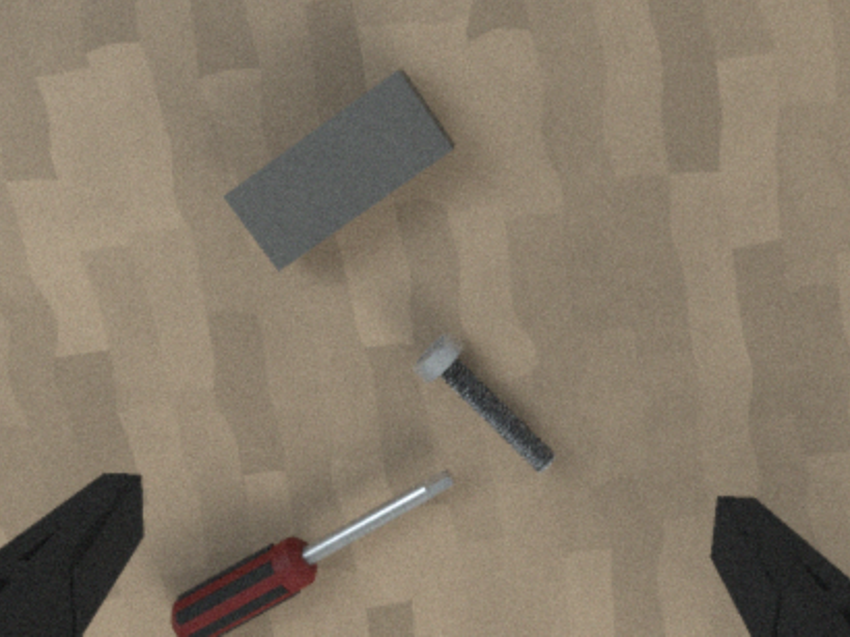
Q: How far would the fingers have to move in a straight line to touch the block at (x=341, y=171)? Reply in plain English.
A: From the fingertips, the distance to the block at (x=341, y=171) comes to 7.9 in.
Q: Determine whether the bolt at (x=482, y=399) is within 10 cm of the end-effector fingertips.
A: no
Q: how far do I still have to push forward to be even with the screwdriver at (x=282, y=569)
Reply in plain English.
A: The remaining forward travel before the fingers are even with the screwdriver at (x=282, y=569) is 7.7 in.
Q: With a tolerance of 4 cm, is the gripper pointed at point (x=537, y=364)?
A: no
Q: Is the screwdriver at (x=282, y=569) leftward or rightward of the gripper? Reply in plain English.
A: To reach the screwdriver at (x=282, y=569), the hand has to go left.
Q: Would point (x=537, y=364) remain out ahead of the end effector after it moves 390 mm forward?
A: no
